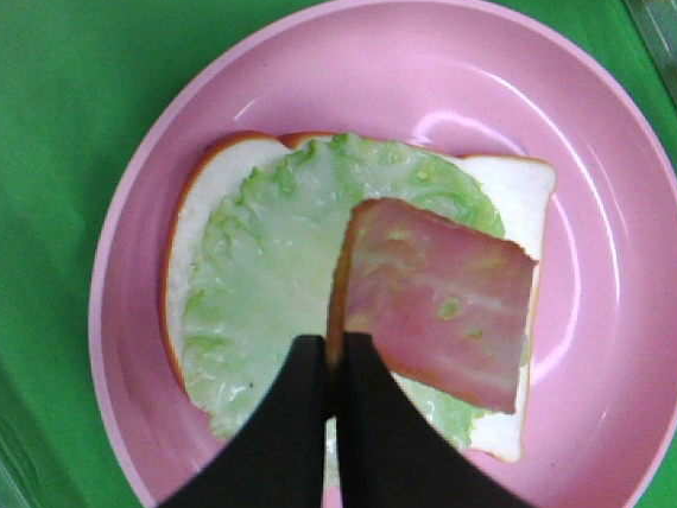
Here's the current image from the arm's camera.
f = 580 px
the spot at x=653, y=483 further than 20 cm from cam
=> Yes.
From where the camera stands, is the spot at x=304, y=414 or the spot at x=56, y=255 closer?
=> The spot at x=304, y=414.
Give me the range from the camera to the spot at x=409, y=184. Roughly is fine.
=> 19 cm.
Can you tell how far the spot at x=460, y=432 is from the camera? Roughly is fine.
=> 21 cm.
